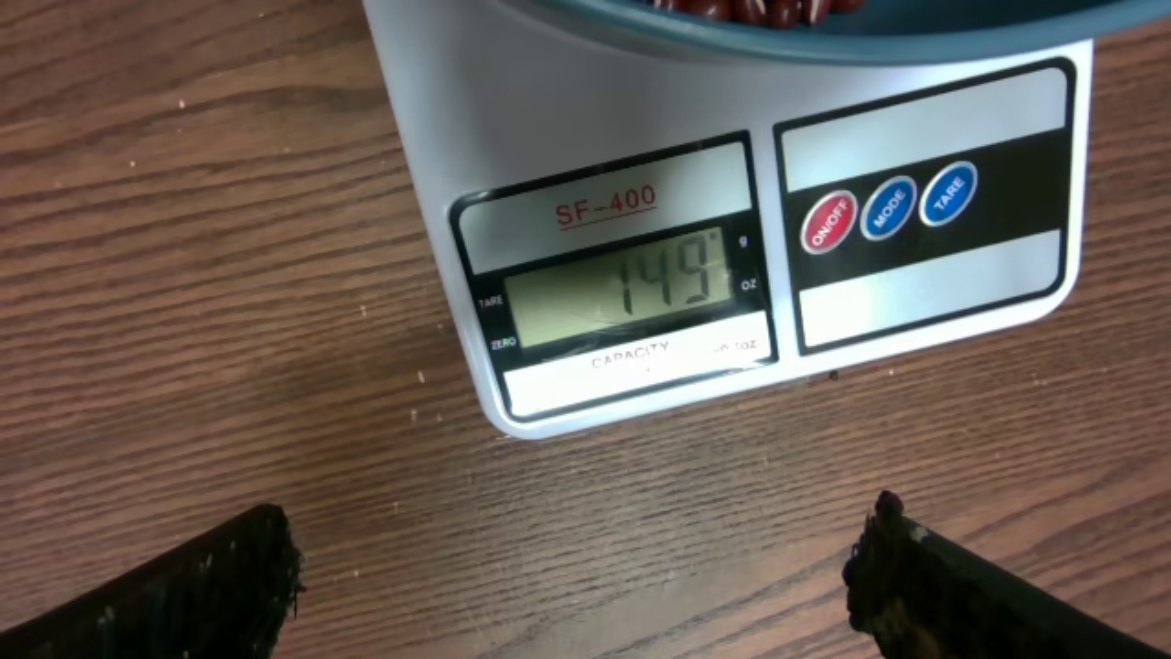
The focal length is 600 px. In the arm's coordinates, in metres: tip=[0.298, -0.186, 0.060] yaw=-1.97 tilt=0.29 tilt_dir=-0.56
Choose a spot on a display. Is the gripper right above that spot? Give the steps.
Display: pixel (623, 295)
Spot straight below the gripper: (572, 430)
Error right in the picture ≈ 0.010 m
Error up in the picture ≈ 0.035 m
Picture right, in the arm's axes = (cos(yaw), sin(yaw)) = (cos(-1.97), sin(-1.97)) = (-0.389, -0.921)
Picture up, in the arm's axes = (-sin(yaw), cos(yaw)) = (0.921, -0.389)
Move = error right · picture right + error up · picture up = 0.010 · (-0.389, -0.921) + 0.035 · (0.921, -0.389) = (0.028, -0.023) m
New position = tip + move = (0.298, -0.186) + (0.028, -0.023) = (0.326, -0.209) m
Distance to move = √(0.028² + (-0.023)²) = 0.036 m
Lined up (within 0.02 m)? 0.036 ≥ 0.02, so no
